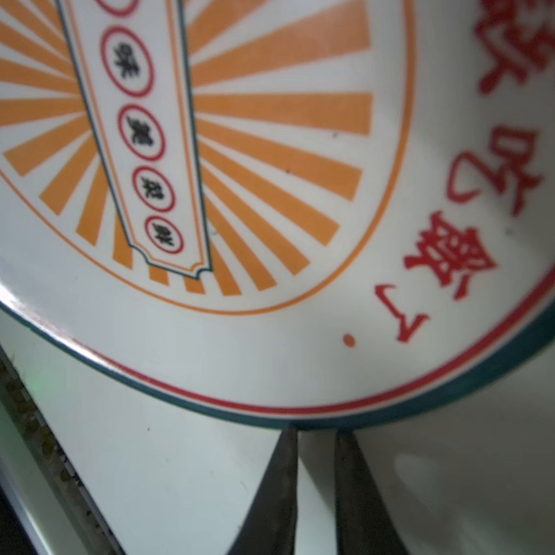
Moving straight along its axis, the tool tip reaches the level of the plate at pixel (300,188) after 1.0 cm.
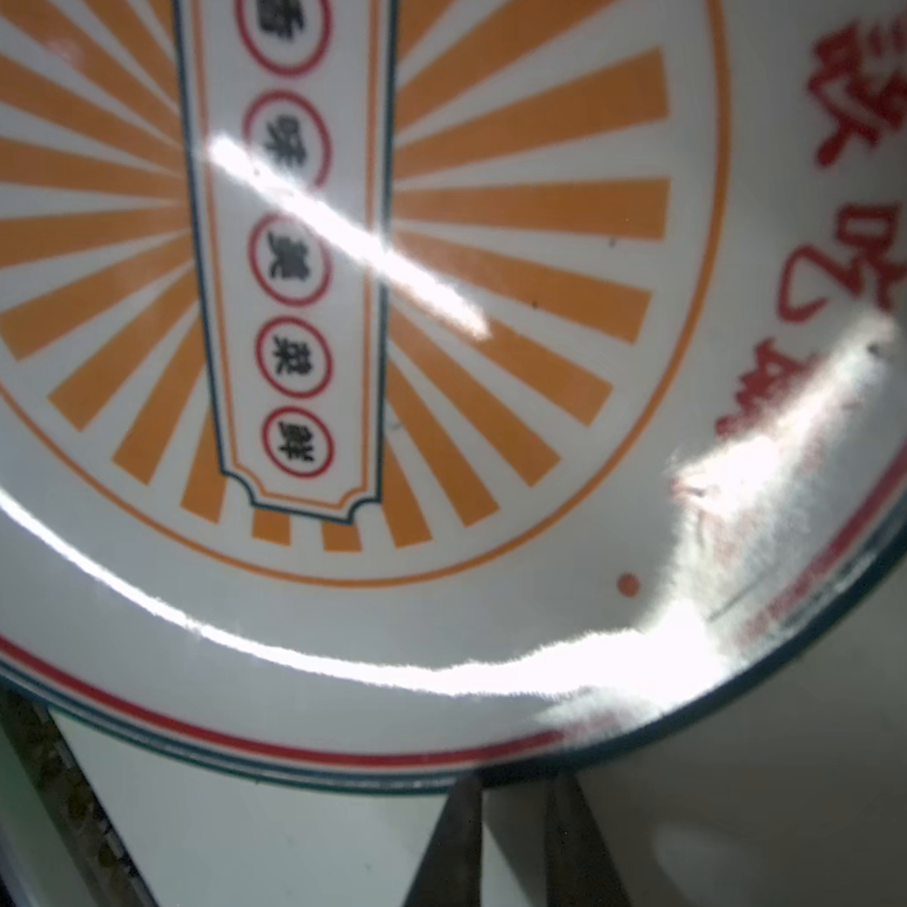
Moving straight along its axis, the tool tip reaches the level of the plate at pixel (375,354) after 1.9 cm.
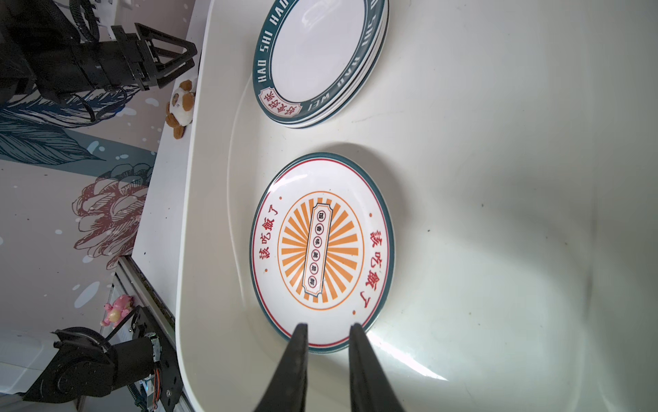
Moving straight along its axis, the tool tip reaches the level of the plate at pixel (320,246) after 13.2 cm.
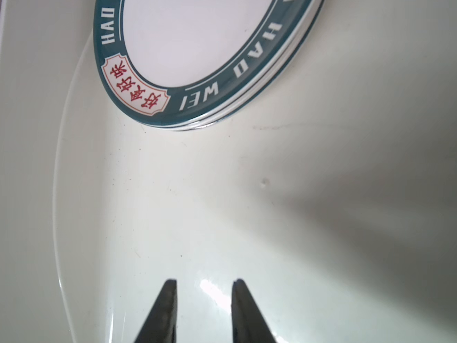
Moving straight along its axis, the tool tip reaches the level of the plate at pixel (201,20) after 10.9 cm.
